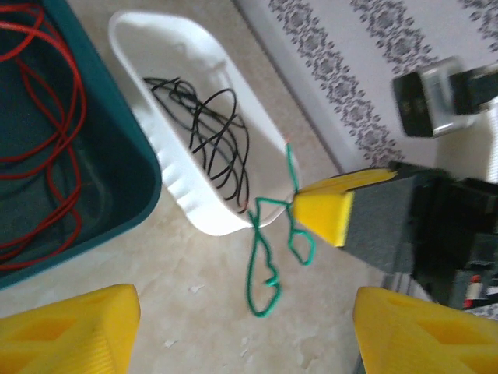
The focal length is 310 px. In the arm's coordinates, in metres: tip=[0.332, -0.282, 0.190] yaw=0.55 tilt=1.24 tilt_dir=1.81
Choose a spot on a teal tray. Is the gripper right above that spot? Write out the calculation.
Teal tray: pixel (117, 157)
Spot straight below the gripper: (65, 363)
Gap right in the picture: about -0.020 m, after correcting for the viewing angle (in raw pixels, the point is right of the landing spot)
Gap up in the picture: about 0.147 m
Picture right, in the arm's axes = (cos(yaw), sin(yaw)) = (cos(0.55), sin(0.55)) = (0.853, 0.523)
Picture up, in the arm's axes = (-sin(yaw), cos(yaw)) = (-0.523, 0.853)
Move = gap right * picture right + gap up * picture up = -0.020 * (0.853, 0.523) + 0.147 * (-0.523, 0.853) = (-0.094, 0.115) m
Goal = tip + move = (0.332, -0.282) + (-0.094, 0.115) = (0.238, -0.167) m
Length of the move = sqrt((-0.094)^2 + 0.115^2) = 0.149 m
Lined up (within 0.02 m)? 0.149 >= 0.02, so no
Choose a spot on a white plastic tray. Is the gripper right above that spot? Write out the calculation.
White plastic tray: pixel (152, 44)
Spot straight below the gripper: (65, 363)
Gap right in the picture: about -0.031 m, after correcting for the viewing angle (in raw pixels, the point is right of the landing spot)
Gap up in the picture: about 0.290 m
Picture right, in the arm's axes = (cos(yaw), sin(yaw)) = (cos(0.55), sin(0.55)) = (0.853, 0.523)
Picture up, in the arm's axes = (-sin(yaw), cos(yaw)) = (-0.523, 0.853)
Move = gap right * picture right + gap up * picture up = -0.031 * (0.853, 0.523) + 0.290 * (-0.523, 0.853) = (-0.178, 0.231) m
Goal = tip + move = (0.332, -0.282) + (-0.178, 0.231) = (0.154, -0.051) m
Length of the move = sqrt((-0.178)^2 + 0.231^2) = 0.292 m
Lined up (within 0.02 m)? 0.292 >= 0.02, so no
